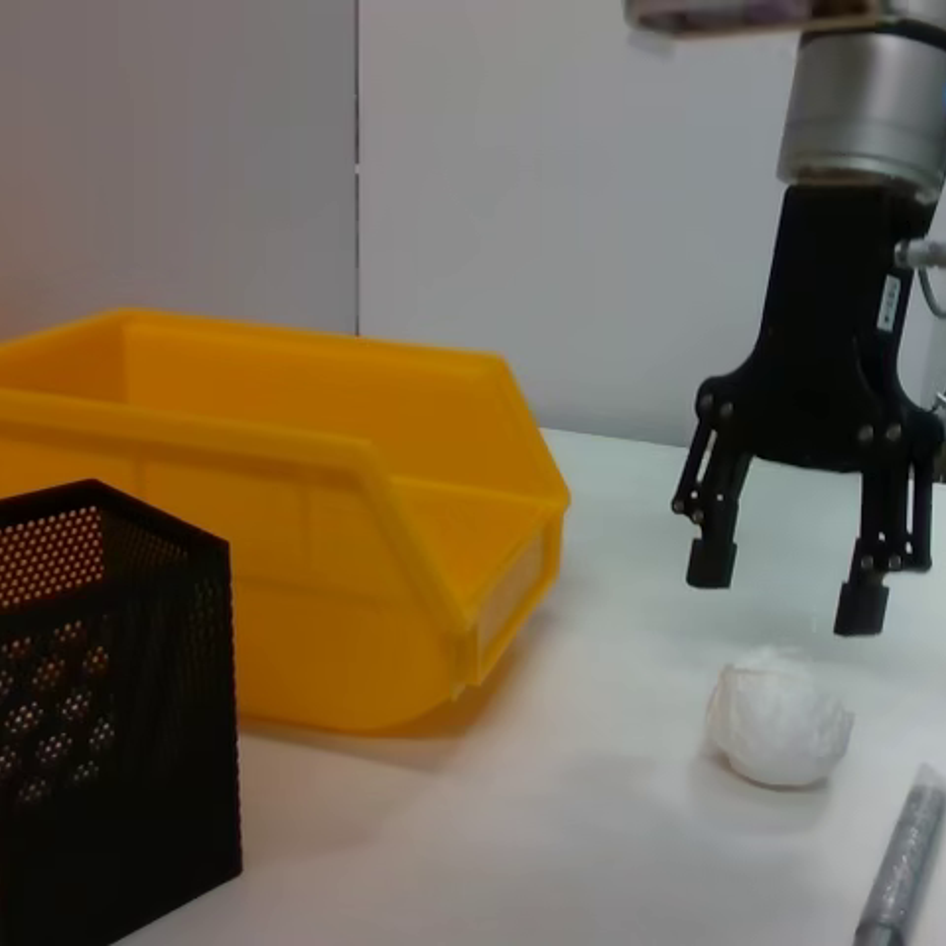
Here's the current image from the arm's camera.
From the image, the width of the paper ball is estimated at 51 mm.
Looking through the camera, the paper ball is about 415 mm away.
